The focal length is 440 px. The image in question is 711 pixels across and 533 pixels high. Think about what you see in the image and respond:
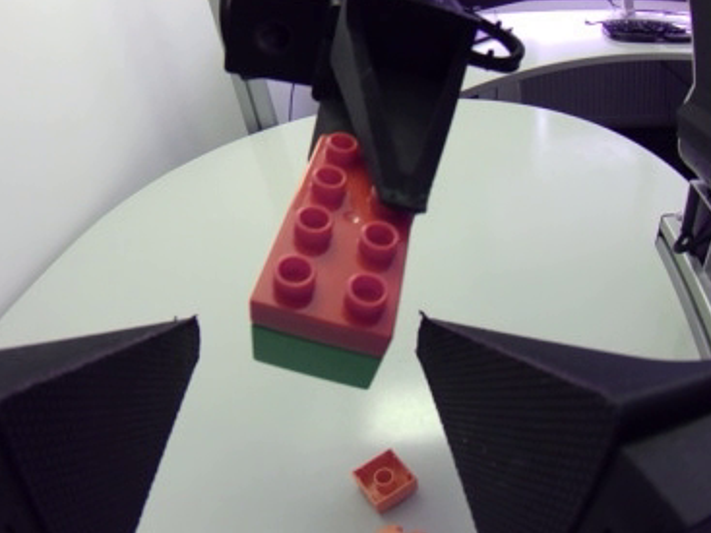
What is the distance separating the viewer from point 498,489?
8.1cm

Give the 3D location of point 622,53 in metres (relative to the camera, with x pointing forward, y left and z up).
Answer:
(0.959, -0.771, 0.555)

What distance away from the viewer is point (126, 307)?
49.2 centimetres

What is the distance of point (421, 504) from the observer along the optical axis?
10.43 inches

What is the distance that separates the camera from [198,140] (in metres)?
1.060

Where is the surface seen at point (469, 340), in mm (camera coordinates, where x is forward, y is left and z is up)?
(92, -25, -16)

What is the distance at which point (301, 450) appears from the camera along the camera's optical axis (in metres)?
0.315

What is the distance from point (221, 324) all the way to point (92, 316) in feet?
0.652

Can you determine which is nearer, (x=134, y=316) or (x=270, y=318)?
(x=270, y=318)

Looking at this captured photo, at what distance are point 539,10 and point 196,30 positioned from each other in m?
1.478

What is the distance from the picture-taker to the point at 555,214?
0.482 meters

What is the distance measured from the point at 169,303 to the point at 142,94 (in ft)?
1.992

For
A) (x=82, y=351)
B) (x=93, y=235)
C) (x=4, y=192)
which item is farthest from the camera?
(x=93, y=235)

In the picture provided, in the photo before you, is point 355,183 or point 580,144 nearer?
point 355,183

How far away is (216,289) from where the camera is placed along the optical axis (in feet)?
1.612

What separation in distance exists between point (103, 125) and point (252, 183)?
1.181 ft

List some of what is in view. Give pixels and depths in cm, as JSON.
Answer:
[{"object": "glossy green brick", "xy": [324, 357], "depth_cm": 10.2}]

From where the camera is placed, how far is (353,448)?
310 millimetres
